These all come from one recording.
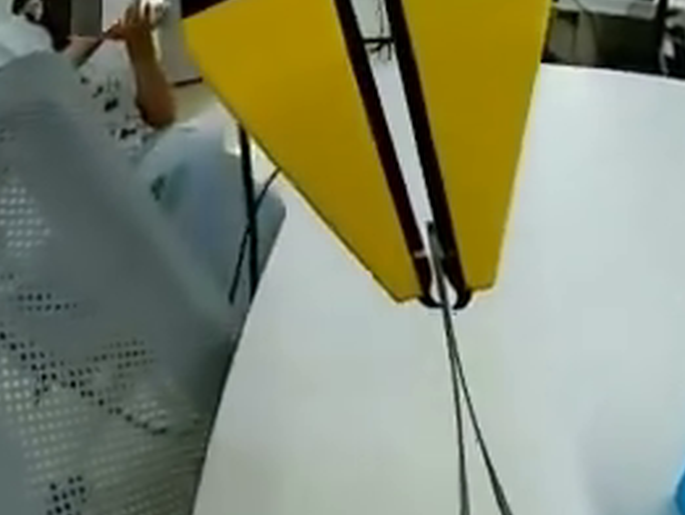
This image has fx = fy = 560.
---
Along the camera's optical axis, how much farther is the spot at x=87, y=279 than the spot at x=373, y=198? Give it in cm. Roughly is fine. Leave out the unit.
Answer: 14
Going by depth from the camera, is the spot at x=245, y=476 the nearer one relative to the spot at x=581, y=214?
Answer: Yes
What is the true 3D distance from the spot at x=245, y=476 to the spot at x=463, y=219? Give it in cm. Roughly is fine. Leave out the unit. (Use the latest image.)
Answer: 15
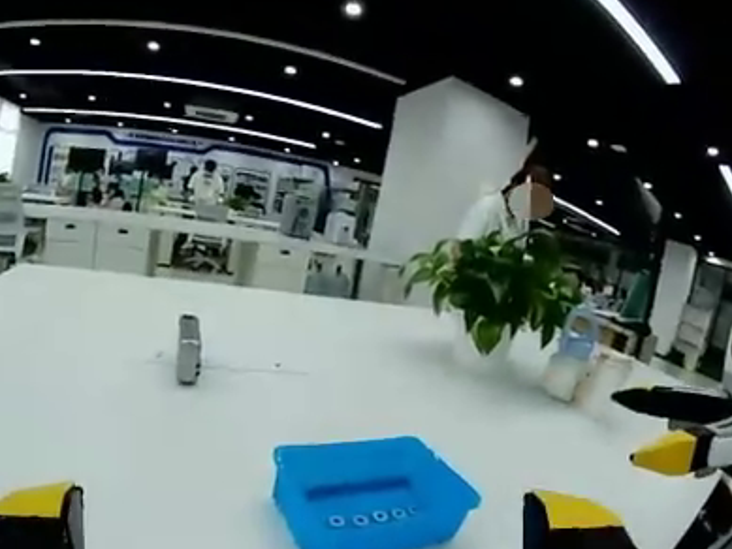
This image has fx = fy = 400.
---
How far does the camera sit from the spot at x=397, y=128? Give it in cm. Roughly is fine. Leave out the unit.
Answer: 381
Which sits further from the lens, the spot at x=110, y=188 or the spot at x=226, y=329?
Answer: spot at x=110, y=188
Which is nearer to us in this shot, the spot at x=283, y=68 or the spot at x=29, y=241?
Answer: spot at x=29, y=241
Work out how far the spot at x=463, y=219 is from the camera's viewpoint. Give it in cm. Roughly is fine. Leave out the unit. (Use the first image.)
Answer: 7
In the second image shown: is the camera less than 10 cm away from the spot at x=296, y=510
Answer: No
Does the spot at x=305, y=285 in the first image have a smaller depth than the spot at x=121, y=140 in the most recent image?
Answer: Yes
